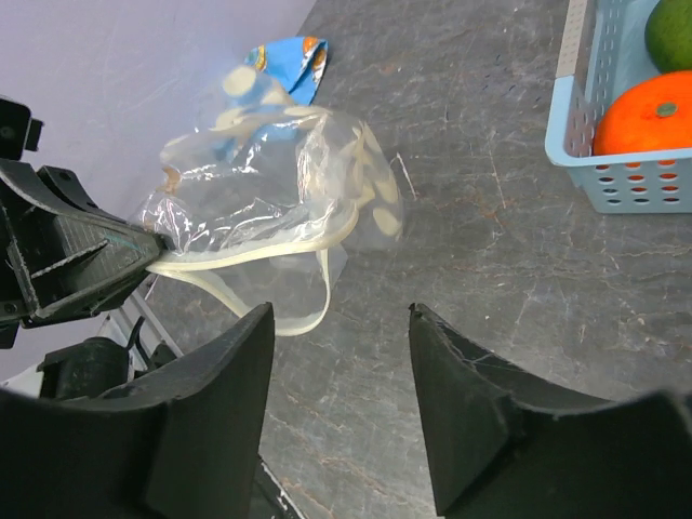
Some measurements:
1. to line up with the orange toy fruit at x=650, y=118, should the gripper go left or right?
Right
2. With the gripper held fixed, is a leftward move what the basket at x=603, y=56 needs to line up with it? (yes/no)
Yes
